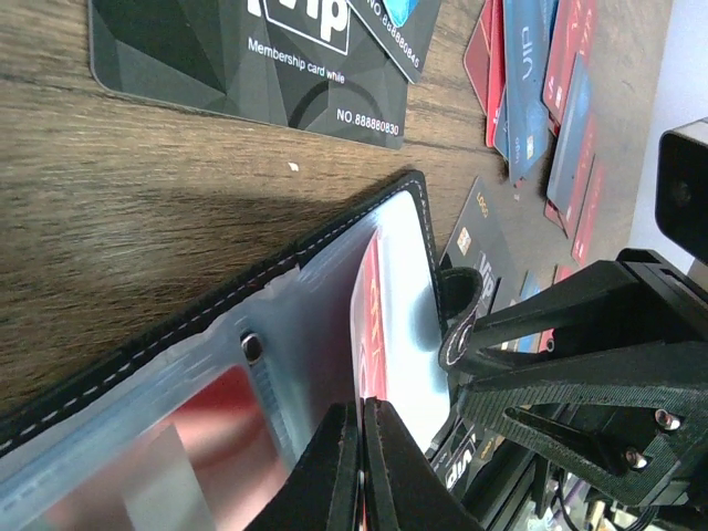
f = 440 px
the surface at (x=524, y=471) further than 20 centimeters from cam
Yes
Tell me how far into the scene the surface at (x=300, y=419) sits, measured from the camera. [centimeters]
10.3 centimeters from the camera.
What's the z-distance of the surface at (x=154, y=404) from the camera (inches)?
I'd estimate 2.9 inches.
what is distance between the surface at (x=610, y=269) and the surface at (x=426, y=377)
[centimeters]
Around 9.1 centimeters.
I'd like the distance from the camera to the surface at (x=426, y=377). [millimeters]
Roughly 146 millimeters.
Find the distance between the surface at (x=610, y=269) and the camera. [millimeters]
Around 174 millimeters.
